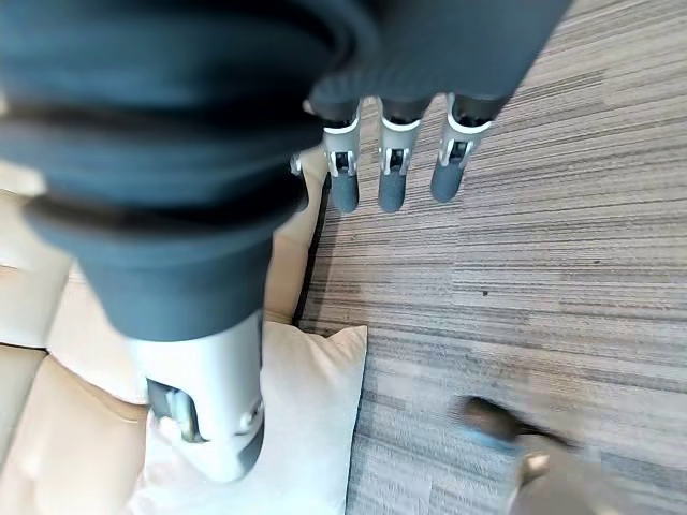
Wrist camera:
<question>Which is nearest the camera out of point x=674, y=475 and point x=443, y=346? Tell me briefly.</question>
<answer>Looks like point x=674, y=475.</answer>
<question>Which is nearest the camera out of point x=443, y=251 and point x=545, y=418? Tell me briefly.</question>
<answer>Looks like point x=545, y=418.</answer>
<question>How much is the distance from point x=486, y=425 to point x=657, y=136? No need to be exact. Tell me briefly.</question>
<answer>Best guess: 54 cm.</answer>
<question>Depth estimate for point x=630, y=141, please. No need to be exact. Tell me briefly.</question>
<answer>Point x=630, y=141 sits about 56 cm away.</answer>
<question>camera to point x=486, y=425 distance pls
No need to be exact. Tell me briefly.</question>
<answer>The camera is 57 cm from point x=486, y=425.</answer>
